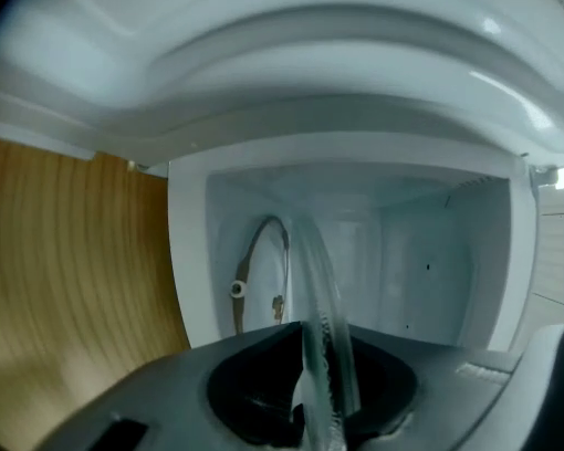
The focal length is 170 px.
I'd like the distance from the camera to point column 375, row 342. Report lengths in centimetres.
5.6
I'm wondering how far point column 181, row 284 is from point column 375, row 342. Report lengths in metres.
0.101
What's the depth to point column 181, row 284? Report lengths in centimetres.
8.1
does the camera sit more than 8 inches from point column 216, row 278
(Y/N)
N
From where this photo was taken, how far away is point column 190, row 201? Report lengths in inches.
3.1
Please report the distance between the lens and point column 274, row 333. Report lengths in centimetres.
8.0
